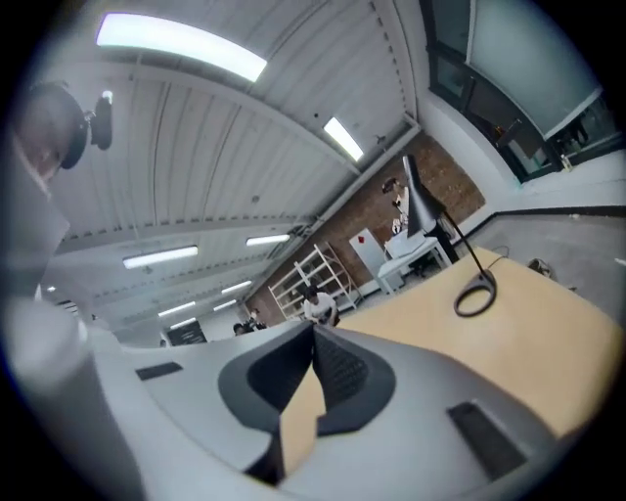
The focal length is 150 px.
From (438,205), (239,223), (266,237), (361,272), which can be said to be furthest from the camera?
(361,272)

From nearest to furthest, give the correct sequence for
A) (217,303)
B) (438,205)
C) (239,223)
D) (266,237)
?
(438,205) → (239,223) → (266,237) → (217,303)

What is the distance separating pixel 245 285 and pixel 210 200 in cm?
411.6

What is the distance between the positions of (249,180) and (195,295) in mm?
4706

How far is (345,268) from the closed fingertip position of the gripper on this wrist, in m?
4.244

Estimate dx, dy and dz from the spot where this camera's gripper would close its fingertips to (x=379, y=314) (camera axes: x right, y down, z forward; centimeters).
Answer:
(37.7, 30.8, 62.7)

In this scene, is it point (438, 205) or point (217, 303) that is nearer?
point (438, 205)

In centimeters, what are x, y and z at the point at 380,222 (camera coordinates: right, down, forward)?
(169.1, -66.0, 338.9)

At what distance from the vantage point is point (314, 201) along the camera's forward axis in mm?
3677

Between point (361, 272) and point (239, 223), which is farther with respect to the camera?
point (361, 272)

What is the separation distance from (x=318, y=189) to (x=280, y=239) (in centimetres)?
149.6

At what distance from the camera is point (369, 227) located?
3587mm

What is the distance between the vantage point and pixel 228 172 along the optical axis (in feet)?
5.456

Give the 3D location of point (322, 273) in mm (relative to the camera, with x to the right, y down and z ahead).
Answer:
(317, 763, 4587)

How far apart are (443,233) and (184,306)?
20.594ft

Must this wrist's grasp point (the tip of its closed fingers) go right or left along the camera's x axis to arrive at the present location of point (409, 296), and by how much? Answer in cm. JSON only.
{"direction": "right", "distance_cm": 52.7}

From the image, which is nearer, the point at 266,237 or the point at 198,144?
the point at 198,144

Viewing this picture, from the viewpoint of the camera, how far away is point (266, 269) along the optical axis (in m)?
5.317

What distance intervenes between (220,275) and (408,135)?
20.414 ft

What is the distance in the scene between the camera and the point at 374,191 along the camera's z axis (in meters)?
3.330

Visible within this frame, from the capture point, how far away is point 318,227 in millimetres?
4370

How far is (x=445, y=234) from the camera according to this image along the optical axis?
59.55 inches

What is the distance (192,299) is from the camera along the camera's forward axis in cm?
414.2

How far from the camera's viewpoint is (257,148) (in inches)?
62.88

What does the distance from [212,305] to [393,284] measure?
6.118m

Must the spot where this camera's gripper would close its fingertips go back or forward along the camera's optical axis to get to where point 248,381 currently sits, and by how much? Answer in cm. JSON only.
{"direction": "back", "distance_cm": 5.5}

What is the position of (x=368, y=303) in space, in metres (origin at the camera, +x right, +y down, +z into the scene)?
(1.364, 1.326, 3.328)
